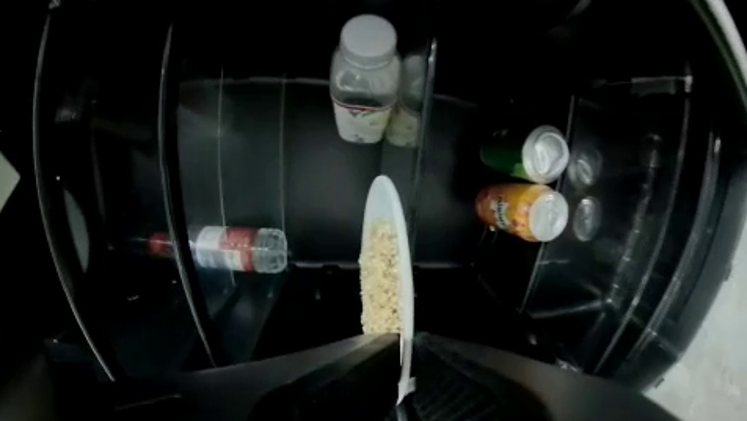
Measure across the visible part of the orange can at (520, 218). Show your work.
Physical size ≈ 6.8 cm
Endpoints: (519, 238), (523, 183)
Apparent size = sqrt((523 - 519)^2 + (238 - 183)^2) = 55 px
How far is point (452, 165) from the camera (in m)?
0.372
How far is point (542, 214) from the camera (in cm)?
26.4
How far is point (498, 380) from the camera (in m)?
0.063
